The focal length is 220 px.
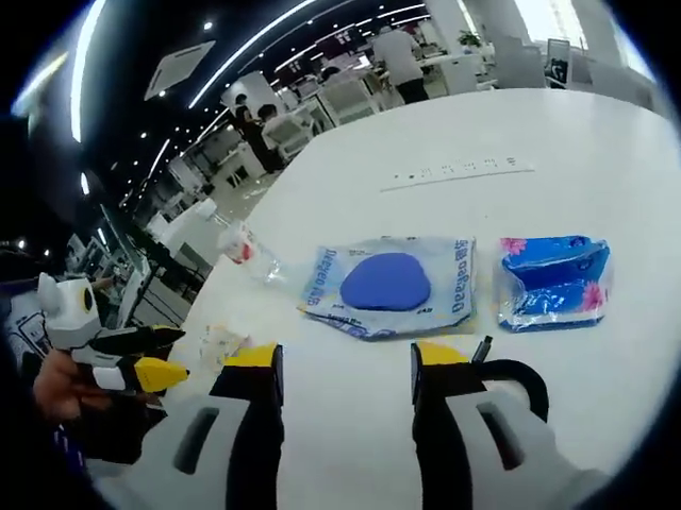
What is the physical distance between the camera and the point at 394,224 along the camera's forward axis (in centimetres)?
32.8

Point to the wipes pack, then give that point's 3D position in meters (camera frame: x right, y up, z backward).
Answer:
(389, 286), at (0.051, -0.040, -0.244)

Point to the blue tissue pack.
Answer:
(555, 281)

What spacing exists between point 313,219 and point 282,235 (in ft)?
0.25

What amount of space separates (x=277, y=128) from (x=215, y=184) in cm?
334.2

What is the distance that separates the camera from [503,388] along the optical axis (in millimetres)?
127

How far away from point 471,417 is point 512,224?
260mm

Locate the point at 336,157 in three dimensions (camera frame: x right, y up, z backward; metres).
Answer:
(-0.021, 0.274, -0.628)

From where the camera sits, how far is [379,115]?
788mm

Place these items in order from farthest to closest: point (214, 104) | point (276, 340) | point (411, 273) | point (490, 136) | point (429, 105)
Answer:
point (214, 104) → point (429, 105) → point (490, 136) → point (276, 340) → point (411, 273)

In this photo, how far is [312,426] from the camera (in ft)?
0.59

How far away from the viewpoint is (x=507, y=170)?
28.2 cm

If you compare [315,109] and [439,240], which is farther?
[315,109]

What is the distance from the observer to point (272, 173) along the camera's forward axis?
11.313 feet

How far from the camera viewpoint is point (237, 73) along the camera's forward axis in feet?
11.46

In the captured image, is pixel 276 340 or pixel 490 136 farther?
pixel 490 136

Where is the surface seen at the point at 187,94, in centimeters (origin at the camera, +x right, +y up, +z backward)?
(-325.8, 326.5, -295.7)

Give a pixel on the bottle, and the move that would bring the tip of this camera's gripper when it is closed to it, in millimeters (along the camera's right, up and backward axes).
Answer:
[247, 254], offset (-161, 49, -198)

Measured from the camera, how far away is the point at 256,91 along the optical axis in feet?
12.90

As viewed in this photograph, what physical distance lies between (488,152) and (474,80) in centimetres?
260.7
